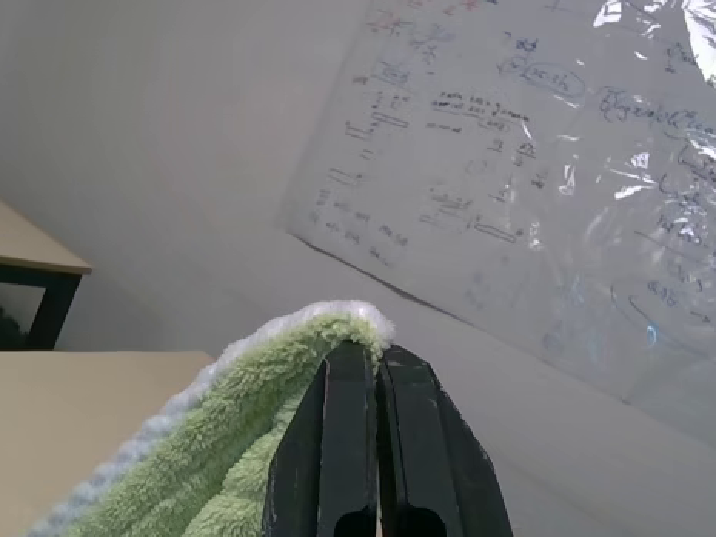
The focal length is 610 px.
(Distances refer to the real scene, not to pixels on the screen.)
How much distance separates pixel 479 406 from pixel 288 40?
35.00 inches

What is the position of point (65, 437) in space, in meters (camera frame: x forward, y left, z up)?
(0.697, 0.356, -0.206)

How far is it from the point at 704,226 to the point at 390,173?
21.45 inches

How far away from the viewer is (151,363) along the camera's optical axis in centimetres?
104.0

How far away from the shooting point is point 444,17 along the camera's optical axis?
121.6 cm

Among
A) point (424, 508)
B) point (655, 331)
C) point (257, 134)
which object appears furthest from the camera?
point (257, 134)

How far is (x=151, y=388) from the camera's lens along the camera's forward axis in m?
0.942

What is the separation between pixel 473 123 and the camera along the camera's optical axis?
45.86 inches

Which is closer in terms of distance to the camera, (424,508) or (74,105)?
(424,508)

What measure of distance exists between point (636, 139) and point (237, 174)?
2.682 feet

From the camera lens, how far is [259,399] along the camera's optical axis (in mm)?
137

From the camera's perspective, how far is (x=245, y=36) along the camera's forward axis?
1434mm

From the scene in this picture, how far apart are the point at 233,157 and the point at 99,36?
0.622m

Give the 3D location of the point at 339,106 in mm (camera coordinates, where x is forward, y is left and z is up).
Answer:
(1299, 41, 337)

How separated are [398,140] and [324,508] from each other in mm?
1189

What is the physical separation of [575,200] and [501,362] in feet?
0.996

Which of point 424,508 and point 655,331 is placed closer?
point 424,508

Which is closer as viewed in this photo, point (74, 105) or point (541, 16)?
point (541, 16)

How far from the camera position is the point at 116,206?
5.192 ft

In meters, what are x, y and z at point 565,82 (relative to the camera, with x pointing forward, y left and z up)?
(1.101, -0.357, 0.320)

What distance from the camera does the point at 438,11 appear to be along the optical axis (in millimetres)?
1222

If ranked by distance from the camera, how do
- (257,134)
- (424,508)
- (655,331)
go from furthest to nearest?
(257,134) > (655,331) > (424,508)

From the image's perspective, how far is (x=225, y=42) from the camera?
4.786ft
